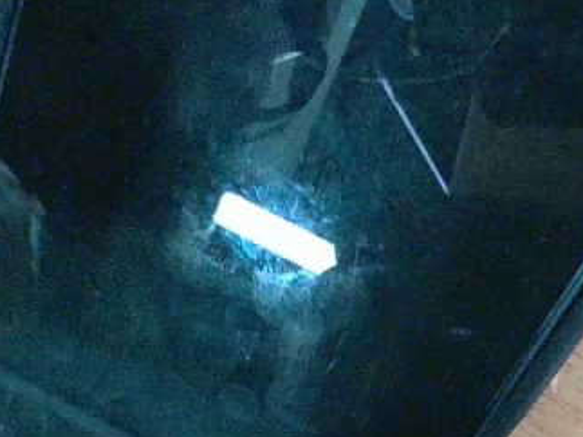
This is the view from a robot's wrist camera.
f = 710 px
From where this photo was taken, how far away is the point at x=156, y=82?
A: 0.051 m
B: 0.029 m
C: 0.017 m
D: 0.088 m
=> D
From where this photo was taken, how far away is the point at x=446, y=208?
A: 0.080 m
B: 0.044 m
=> A
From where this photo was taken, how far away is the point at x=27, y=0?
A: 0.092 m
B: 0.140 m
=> A
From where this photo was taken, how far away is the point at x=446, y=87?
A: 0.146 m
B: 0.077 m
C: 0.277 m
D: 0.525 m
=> B
